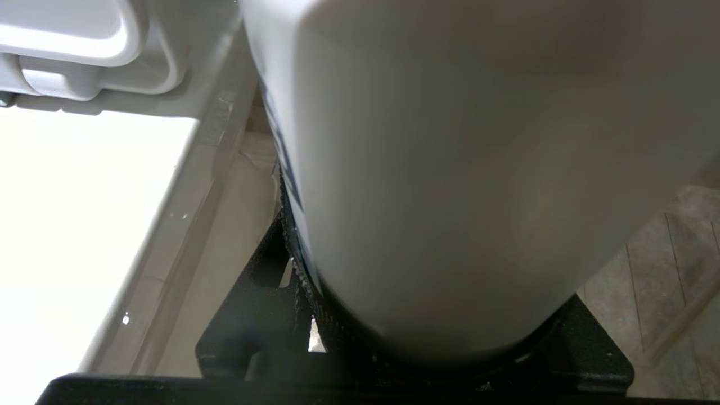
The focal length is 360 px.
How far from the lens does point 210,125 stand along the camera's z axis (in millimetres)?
196

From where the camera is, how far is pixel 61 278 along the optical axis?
15.3cm

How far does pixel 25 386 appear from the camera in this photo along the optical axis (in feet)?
0.45

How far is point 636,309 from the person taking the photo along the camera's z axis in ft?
1.82

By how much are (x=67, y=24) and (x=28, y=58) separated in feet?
0.11

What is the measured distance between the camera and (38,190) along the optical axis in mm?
167

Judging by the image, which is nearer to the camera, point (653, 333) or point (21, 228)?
point (21, 228)

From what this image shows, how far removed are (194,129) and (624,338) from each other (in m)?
0.63

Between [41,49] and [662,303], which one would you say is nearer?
[41,49]

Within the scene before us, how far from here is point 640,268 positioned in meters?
0.59

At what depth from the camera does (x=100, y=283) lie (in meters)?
0.15

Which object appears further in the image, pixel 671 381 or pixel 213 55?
pixel 671 381

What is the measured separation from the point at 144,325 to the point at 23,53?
0.13 metres

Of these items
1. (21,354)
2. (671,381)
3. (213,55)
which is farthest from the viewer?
(671,381)

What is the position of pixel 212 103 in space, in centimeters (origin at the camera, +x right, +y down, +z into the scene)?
(-8.0, -5.5, 19.5)

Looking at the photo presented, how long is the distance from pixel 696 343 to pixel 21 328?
2.498ft

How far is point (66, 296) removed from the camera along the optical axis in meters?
0.15

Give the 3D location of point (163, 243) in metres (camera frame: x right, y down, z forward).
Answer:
(-0.094, 0.019, 0.172)

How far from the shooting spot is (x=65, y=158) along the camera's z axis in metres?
0.17

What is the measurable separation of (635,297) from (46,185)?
716 mm

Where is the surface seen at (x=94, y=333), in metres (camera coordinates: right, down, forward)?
(-0.109, 0.052, 0.146)

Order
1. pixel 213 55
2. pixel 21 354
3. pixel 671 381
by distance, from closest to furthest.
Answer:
1. pixel 21 354
2. pixel 213 55
3. pixel 671 381

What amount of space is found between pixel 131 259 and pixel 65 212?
1.56 inches
